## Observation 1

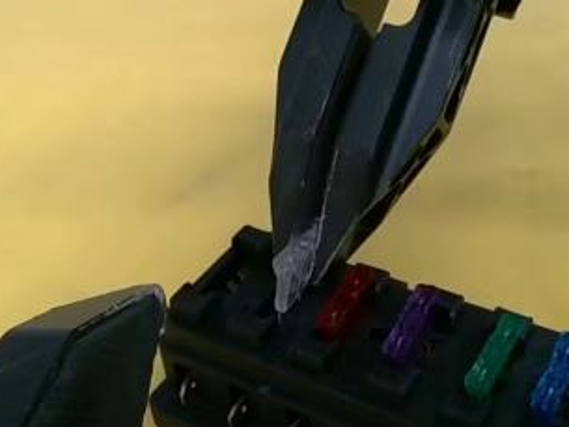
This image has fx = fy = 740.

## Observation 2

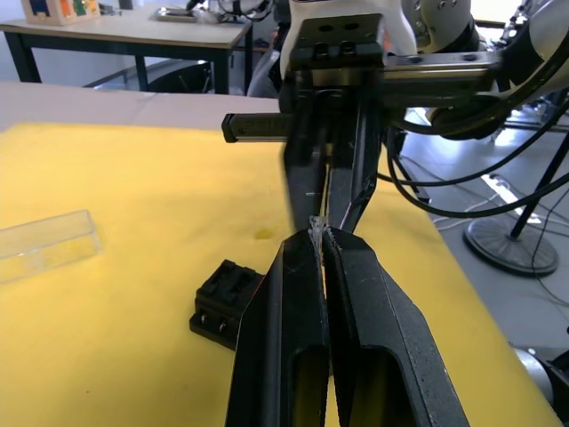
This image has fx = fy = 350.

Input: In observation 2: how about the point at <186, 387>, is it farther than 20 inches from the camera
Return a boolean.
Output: False
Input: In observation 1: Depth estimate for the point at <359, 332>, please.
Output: Approx. 5.9 inches.
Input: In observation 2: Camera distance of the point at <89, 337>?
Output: Approx. 8.5 inches.
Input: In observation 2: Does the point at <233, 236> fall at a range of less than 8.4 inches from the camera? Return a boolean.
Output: False
